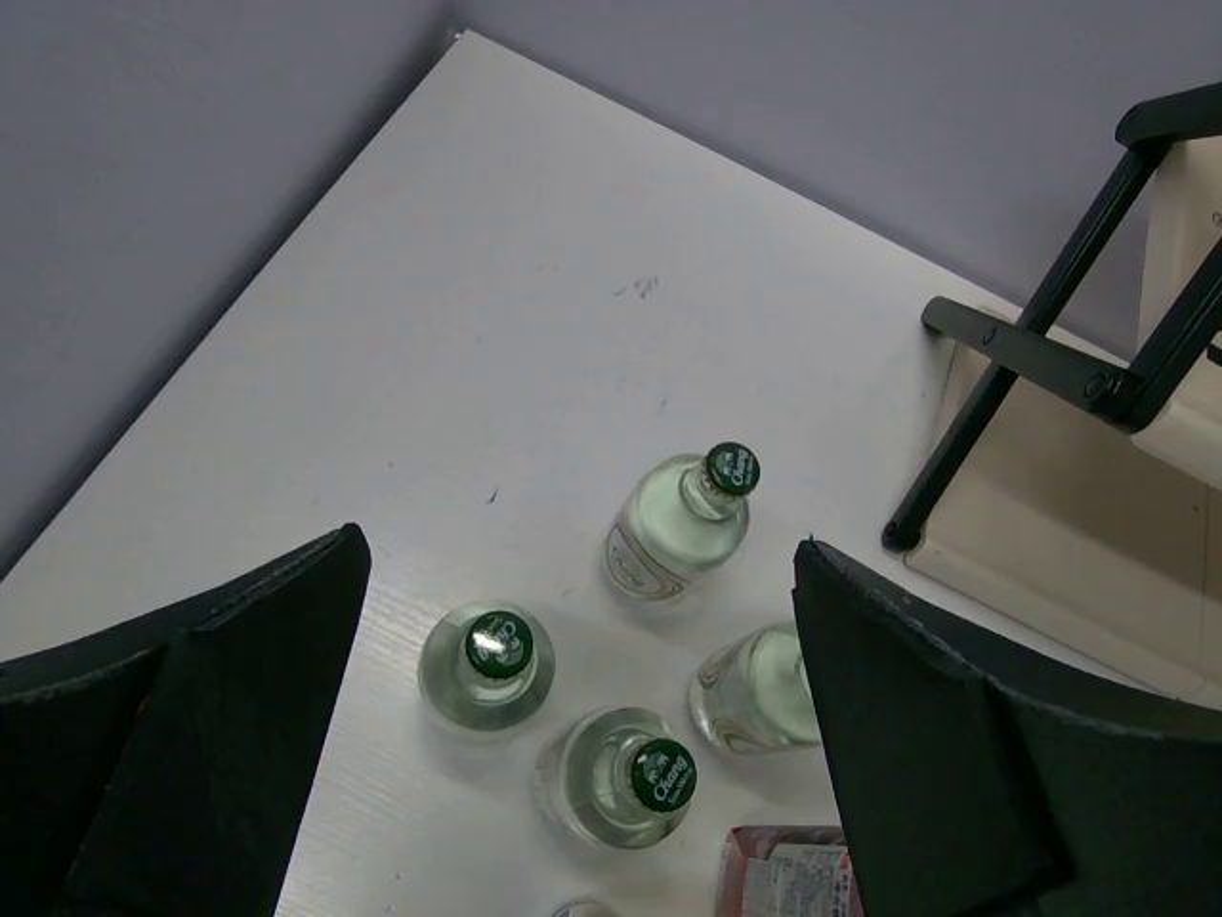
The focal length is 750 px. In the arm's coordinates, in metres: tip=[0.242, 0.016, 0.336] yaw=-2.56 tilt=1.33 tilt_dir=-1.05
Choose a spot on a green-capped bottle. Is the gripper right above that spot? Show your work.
Green-capped bottle: at (485, 673)
Where the gripper would land: (492, 679)
Error right in the image ≈ -0.003 m
Error up in the image ≈ 0.002 m
Image right, in the arm's axes = (cos(yaw), sin(yaw)) = (cos(-2.56), sin(-2.56)) = (-0.836, -0.549)
Image up, in the arm's axes = (-sin(yaw), cos(yaw)) = (0.549, -0.836)
Move = error right · image right + error up · image up = -0.003 · (-0.836, -0.549) + 0.002 · (0.549, -0.836) = (0.004, 0.000) m
New position = tip + move = (0.242, 0.016) + (0.004, 0.000) = (0.246, 0.016) m
Distance to move = √(0.004² + 0.000²) = 0.004 m
Lined up (within 0.02 m)? 0.004 < 0.02, so yes
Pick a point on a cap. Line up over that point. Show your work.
Cap: at (663, 768)
Where the gripper would land: (492, 679)
Error right in the image ≈ 0.068 m
Error up in the image ≈ -0.031 m
Image right, in the arm's axes = (cos(yaw), sin(yaw)) = (cos(-2.56), sin(-2.56)) = (-0.836, -0.549)
Image up, in the arm's axes = (-sin(yaw), cos(yaw)) = (0.549, -0.836)
Move = error right · image right + error up · image up = 0.068 · (-0.836, -0.549) + (-0.031) · (0.549, -0.836) = (-0.074, -0.011) m
New position = tip + move = (0.242, 0.016) + (-0.074, -0.011) = (0.168, 0.005) m
Distance to move = √((-0.074)² + (-0.011)²) = 0.075 m
Lined up before the move (within 0.02 m)? 0.075 ≥ 0.02, so no
